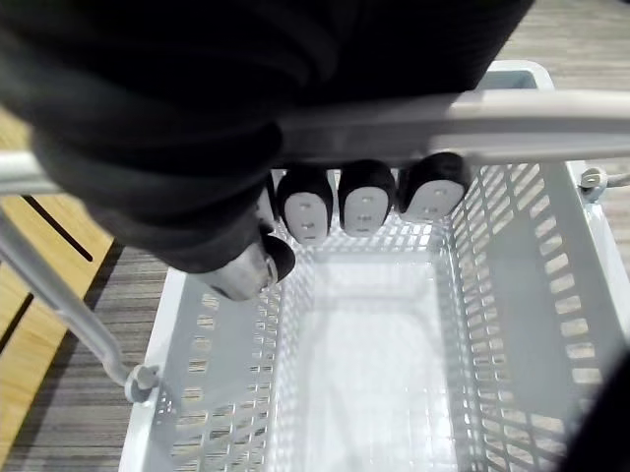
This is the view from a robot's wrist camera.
Input: How far apart are the spot at pixel 268,300 and the spot at pixel 585,398 in real space, point to point, in inches? Reply in plain English.
Output: I get 10.1 in.
Input: Depth estimate for the spot at pixel 526,113, please. (Unit: inches) Reply in plain English.
Output: Looks like 2.7 in.
Input: At what distance from the camera does the spot at pixel 585,398 appear, in inches? Reply in plain English.
Output: 6.0 in from the camera.
Input: Which of the spot at pixel 224,256 and the spot at pixel 268,300 is the camera farther from? Reply in plain English.
Output: The spot at pixel 268,300 is more distant.
Input: How far off is the spot at pixel 547,405 from whoever took this picture, in inches? Reply in plain English.
Output: Depth: 7.1 in.
Input: How far is the spot at pixel 420,103 from me, looking through this camera, in inches? Reply in plain English.
Output: About 2.7 in from the camera.
Input: does the camera sit more than 2 in from the spot at pixel 472,118
Reply YES or NO.
Output: YES
